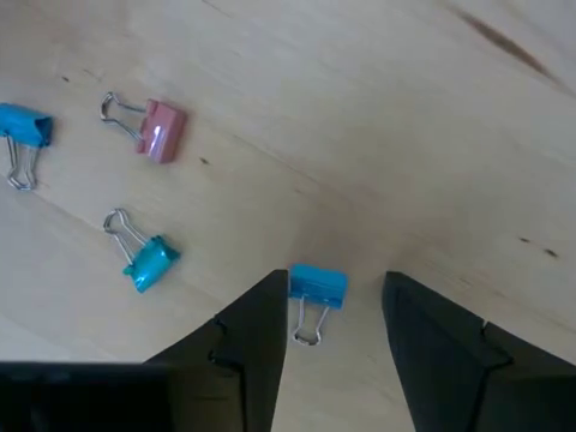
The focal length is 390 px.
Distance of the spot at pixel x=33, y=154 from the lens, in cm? 10.8cm
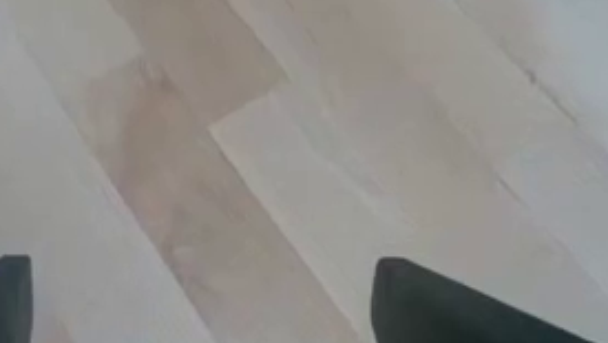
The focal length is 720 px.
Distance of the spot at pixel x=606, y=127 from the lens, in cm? 34.4cm
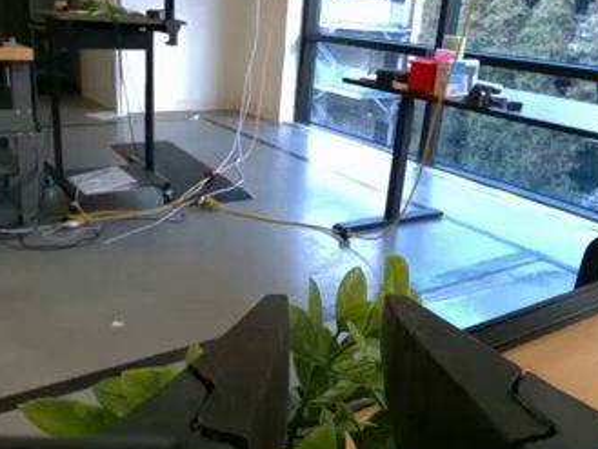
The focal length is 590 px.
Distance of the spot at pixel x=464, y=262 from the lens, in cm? 288.9cm
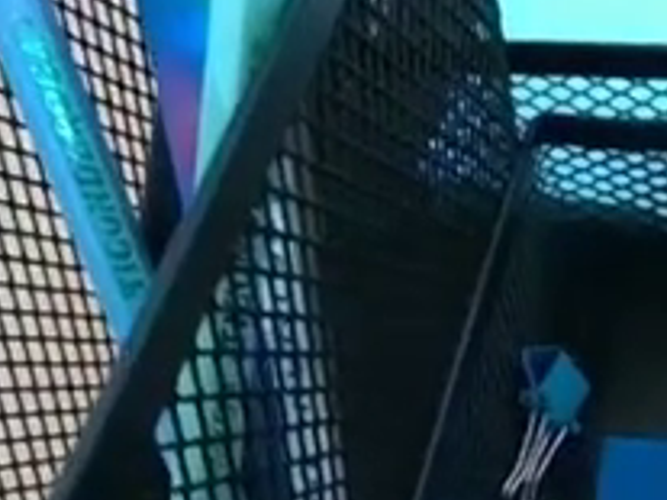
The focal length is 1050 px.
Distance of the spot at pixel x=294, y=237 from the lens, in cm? 10.1cm
